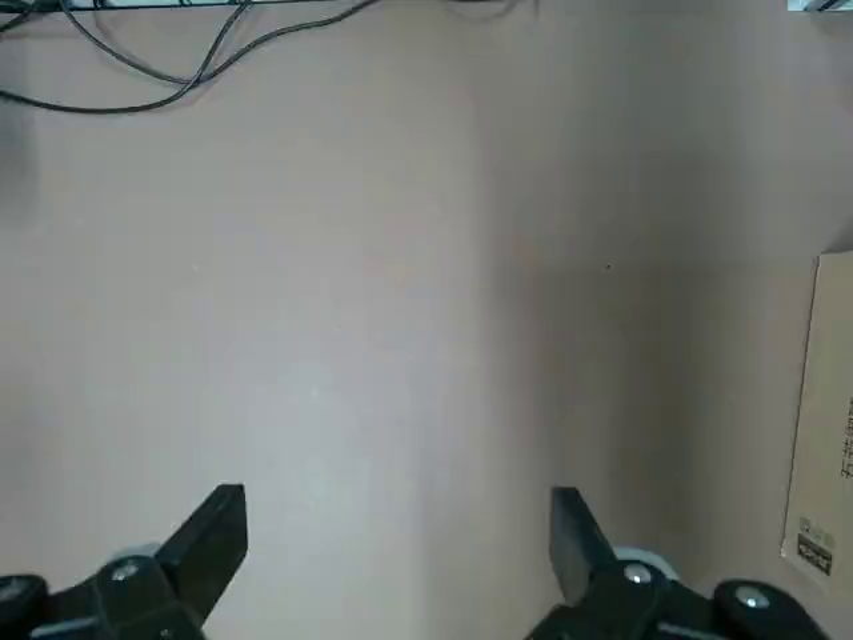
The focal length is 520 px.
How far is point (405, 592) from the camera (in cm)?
57.9
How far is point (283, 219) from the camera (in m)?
0.56
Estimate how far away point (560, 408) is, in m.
0.57
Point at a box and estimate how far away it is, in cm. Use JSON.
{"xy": [819, 520], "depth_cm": 52.4}
